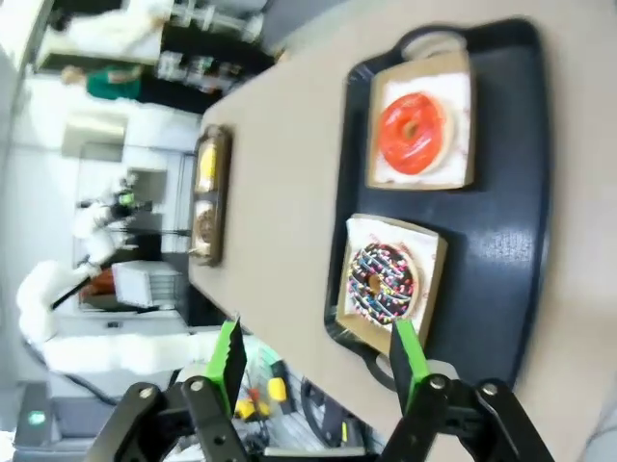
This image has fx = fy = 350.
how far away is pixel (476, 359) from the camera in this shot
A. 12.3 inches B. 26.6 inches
A

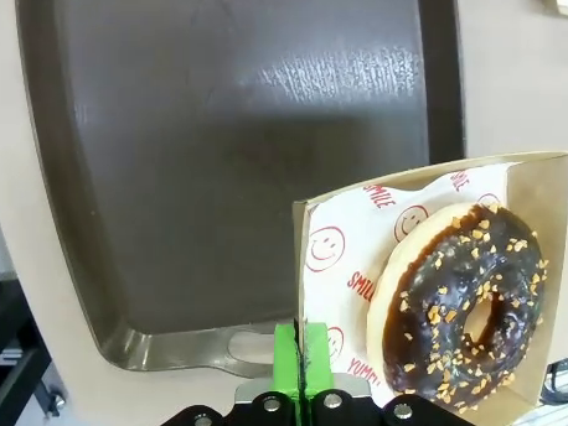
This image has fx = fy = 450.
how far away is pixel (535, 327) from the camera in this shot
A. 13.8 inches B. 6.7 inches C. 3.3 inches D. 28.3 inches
B

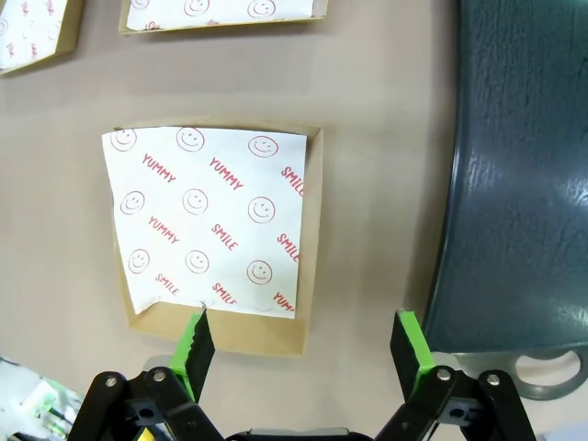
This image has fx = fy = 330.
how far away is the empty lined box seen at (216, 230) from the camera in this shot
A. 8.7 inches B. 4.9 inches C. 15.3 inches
A

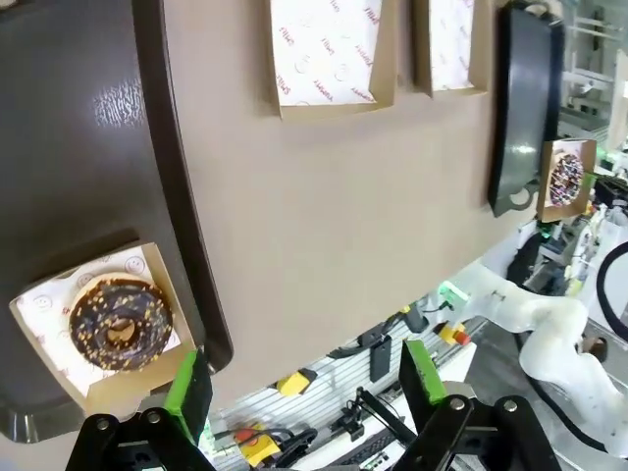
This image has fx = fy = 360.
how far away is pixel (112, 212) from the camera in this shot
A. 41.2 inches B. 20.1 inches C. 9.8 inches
C

